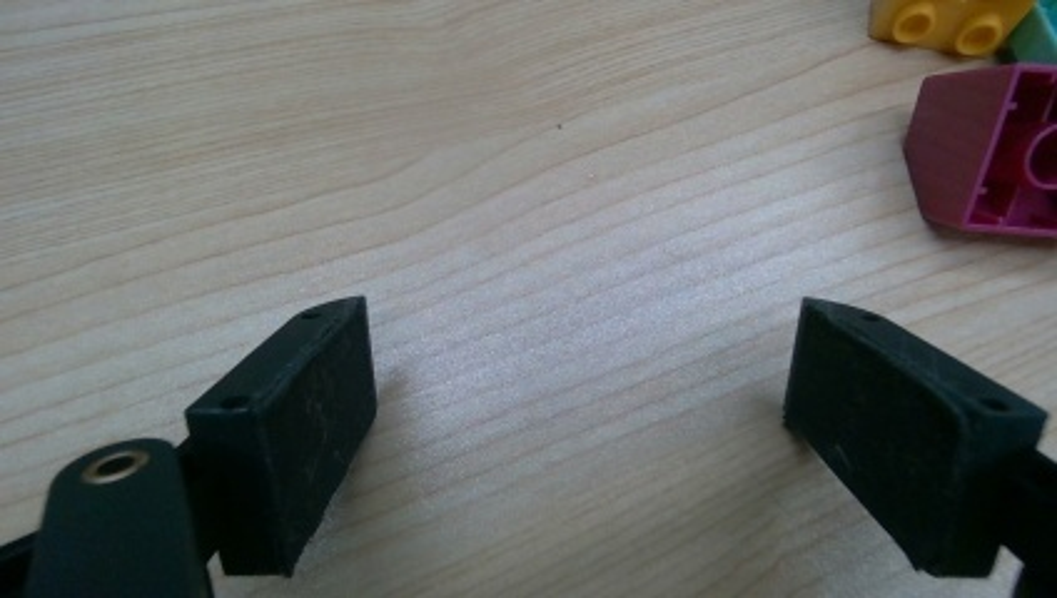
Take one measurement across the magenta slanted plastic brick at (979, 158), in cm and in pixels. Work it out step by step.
Physical size ~ 3.3 cm
Opposite edges: (979, 71), (979, 232)
Apparent size = 232 - 71 = 161 px
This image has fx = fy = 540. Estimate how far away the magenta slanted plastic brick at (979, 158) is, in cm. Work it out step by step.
Distance from the camera = focal length * physical size / apparent size = 540 * 3.3 / 161 = 11.1 cm
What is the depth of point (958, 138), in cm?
11.5
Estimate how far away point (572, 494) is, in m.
0.095
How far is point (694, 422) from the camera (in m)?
0.101
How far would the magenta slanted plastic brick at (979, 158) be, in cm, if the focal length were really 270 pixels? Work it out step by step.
Distance from the camera = focal length * physical size / apparent size = 270 * 3.3 / 161 = 5.5 cm
